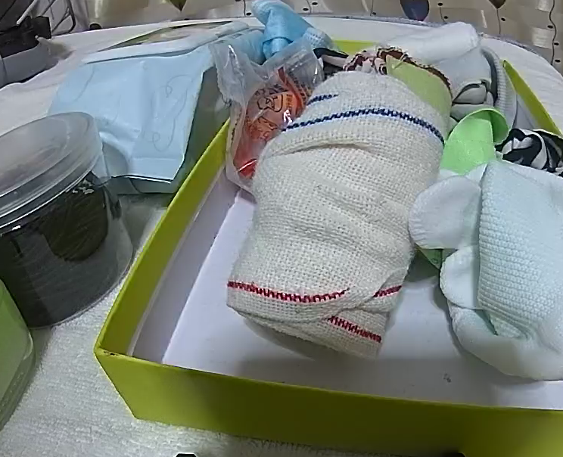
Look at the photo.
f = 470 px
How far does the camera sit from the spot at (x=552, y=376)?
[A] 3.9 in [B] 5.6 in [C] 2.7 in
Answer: [A] 3.9 in
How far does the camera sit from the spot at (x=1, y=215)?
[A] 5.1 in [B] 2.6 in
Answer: [A] 5.1 in
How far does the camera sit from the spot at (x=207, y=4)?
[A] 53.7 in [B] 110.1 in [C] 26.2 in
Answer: [C] 26.2 in
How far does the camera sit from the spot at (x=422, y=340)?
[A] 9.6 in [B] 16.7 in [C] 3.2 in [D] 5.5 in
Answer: [D] 5.5 in
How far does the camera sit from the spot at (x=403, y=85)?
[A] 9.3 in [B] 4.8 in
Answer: [B] 4.8 in
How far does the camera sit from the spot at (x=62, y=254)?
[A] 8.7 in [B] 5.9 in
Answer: [B] 5.9 in
